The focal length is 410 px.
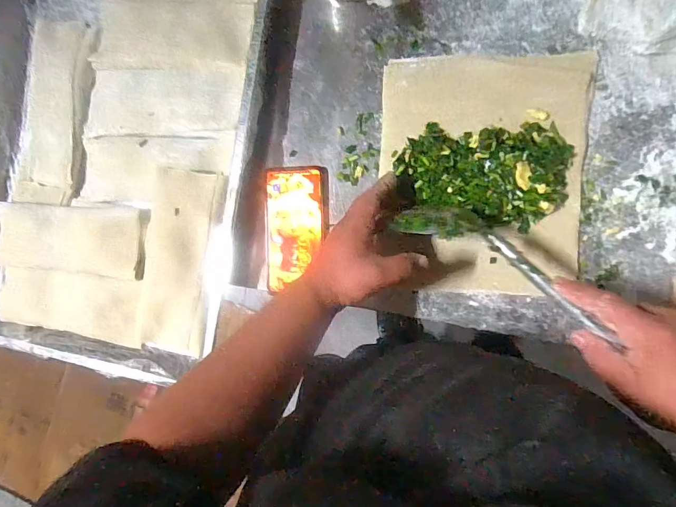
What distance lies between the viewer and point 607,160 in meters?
0.47

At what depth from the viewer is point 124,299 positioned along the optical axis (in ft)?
1.66

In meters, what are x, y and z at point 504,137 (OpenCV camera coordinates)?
(0.181, -0.127, 0.461)

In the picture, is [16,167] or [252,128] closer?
[252,128]

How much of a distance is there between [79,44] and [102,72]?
6.1cm

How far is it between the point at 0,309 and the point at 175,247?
0.29 m

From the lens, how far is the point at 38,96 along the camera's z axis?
547 millimetres

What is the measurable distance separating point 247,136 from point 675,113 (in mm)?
470

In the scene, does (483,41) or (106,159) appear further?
(106,159)

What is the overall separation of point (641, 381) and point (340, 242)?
0.860 feet

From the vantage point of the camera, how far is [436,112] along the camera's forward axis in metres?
0.49

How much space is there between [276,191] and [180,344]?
0.752 ft

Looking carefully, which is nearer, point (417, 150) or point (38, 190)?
point (417, 150)

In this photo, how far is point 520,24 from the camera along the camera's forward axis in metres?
0.48

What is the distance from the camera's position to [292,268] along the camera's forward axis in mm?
512

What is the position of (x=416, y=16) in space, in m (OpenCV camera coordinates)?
(0.093, -0.283, 0.494)

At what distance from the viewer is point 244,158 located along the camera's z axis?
485 mm

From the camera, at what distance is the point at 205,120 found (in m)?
0.51

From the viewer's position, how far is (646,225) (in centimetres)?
47.3

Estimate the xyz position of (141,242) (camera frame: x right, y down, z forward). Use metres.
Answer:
(-0.252, -0.014, 0.509)

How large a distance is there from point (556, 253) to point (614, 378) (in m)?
0.17
